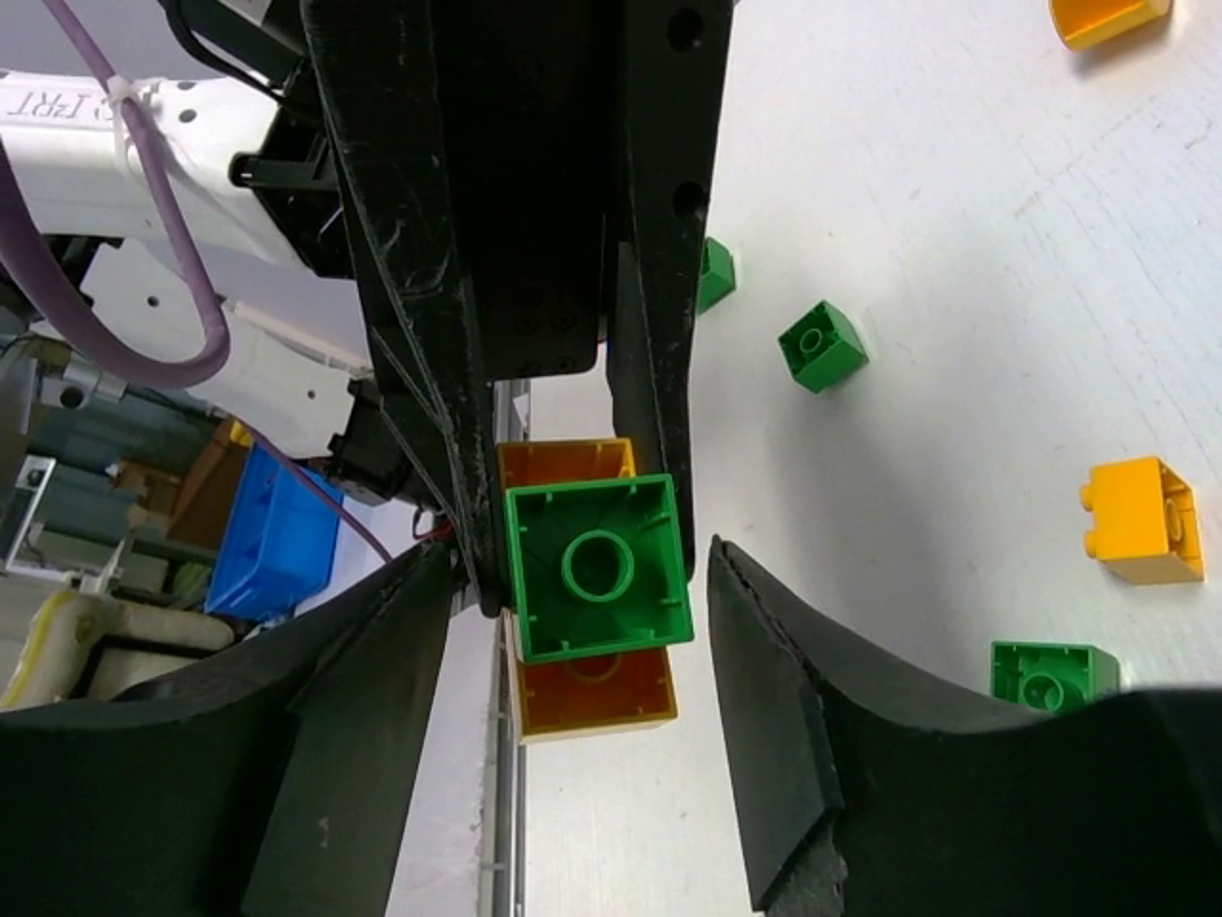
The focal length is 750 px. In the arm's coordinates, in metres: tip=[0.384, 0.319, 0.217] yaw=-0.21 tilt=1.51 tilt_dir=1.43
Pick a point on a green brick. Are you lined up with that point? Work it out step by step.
Green brick: pixel (596, 553)
Spot straight below the gripper: (580, 552)
Gap right in the image ≈ 0.006 m
Gap up in the image ≈ -0.002 m
Image right, in the arm's axes = (cos(yaw), sin(yaw)) = (cos(-0.21), sin(-0.21)) = (0.978, -0.208)
Image up, in the arm's axes = (-sin(yaw), cos(yaw)) = (0.208, 0.978)
Move = gap right × image right + gap up × image up = 0.006 × (0.978, -0.208) + (-0.002) × (0.208, 0.978) = (0.005, -0.003) m
Target = tip + move = (0.384, 0.319) + (0.005, -0.003) = (0.389, 0.316) m
Length of the move = √(0.005² + (-0.003)²) = 0.006 m
Lined up (within 0.02 m)? 0.006 < 0.02, so yes
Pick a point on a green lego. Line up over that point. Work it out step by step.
Green lego: pixel (821, 348)
Spot straight below the gripper: (580, 552)
Gap right in the image ≈ -0.031 m, ignoring height (the point only appears right of the landing spot because of the viewpoint)
Gap up in the image ≈ 0.187 m
Image right, in the arm's axes = (cos(yaw), sin(yaw)) = (cos(-0.21), sin(-0.21)) = (0.978, -0.208)
Image up, in the arm's axes = (-sin(yaw), cos(yaw)) = (0.208, 0.978)
Move = gap right × image right + gap up × image up = -0.031 × (0.978, -0.208) + 0.187 × (0.208, 0.978) = (0.009, 0.189) m
Target = tip + move = (0.384, 0.319) + (0.009, 0.189) = (0.393, 0.508) m
Length of the move = √(0.009² + 0.189²) = 0.189 m
Already lined up (within 0.02 m)? 0.189 ≥ 0.02, so no
